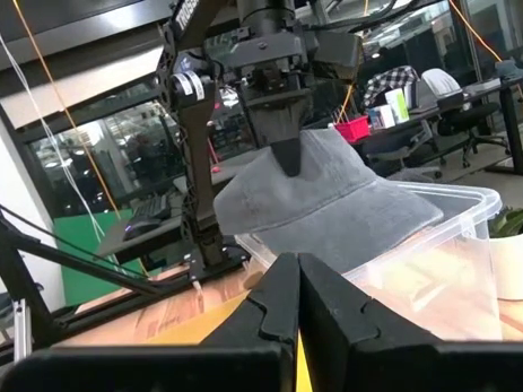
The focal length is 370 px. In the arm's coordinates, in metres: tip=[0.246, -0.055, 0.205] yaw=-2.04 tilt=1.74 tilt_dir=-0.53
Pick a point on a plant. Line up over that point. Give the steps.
Plant: at (506, 225)
Where the gripper would land: below the picture
Error right in the picture ~ 0.221 m
Error up in the picture ~ 0.283 m
Picture right, in the arm's axes = (cos(yaw), sin(yaw)) = (cos(-2.04), sin(-2.04)) = (-0.452, -0.892)
Picture up, in the arm's axes = (-sin(yaw), cos(yaw)) = (0.892, -0.452)
Move = error right * picture right + error up * picture up = 0.221 * (-0.452, -0.892) + 0.283 * (0.892, -0.452) = (0.153, -0.325) m
Goal = tip + move = (0.246, -0.055) + (0.153, -0.325) = (0.399, -0.380) m
Distance to move = sqrt(0.153**2 + (-0.325)**2) = 0.359 m
Lined up already (within 0.02 m)? 0.359 >= 0.02, so no
